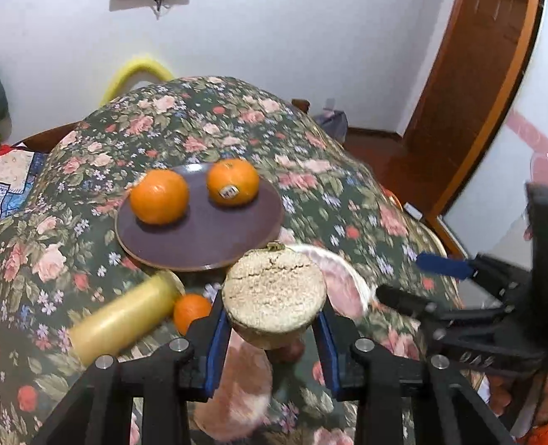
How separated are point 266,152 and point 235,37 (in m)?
1.157

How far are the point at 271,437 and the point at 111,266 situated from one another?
21.1 cm

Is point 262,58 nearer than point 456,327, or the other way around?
point 456,327

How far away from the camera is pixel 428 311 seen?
0.136 metres

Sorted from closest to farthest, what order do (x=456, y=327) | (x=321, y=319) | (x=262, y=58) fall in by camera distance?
1. (x=321, y=319)
2. (x=456, y=327)
3. (x=262, y=58)

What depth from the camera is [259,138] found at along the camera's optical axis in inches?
18.73

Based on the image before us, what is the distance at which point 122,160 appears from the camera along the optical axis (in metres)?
0.400

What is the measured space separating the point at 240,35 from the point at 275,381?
152.3 centimetres

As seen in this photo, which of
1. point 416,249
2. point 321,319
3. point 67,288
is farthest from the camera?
point 416,249

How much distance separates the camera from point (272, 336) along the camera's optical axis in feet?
0.289

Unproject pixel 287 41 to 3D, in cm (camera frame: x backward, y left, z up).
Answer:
(-125.1, -8.0, 108.1)

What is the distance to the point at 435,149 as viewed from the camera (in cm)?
175.8

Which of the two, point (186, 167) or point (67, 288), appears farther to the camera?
point (186, 167)

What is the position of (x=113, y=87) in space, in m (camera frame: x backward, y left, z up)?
(-1.041, 0.861, 0.737)

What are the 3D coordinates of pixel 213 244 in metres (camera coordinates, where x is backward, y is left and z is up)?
(-0.258, 0.062, -0.022)

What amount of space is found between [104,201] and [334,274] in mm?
309

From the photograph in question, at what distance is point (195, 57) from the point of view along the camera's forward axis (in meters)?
1.146

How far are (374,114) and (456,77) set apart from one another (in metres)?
0.822

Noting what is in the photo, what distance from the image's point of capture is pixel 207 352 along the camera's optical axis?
7.3 centimetres

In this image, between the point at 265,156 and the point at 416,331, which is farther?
the point at 265,156

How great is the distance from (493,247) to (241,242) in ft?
4.344

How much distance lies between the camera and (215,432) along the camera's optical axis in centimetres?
11.4

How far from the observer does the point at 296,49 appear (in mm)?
1309
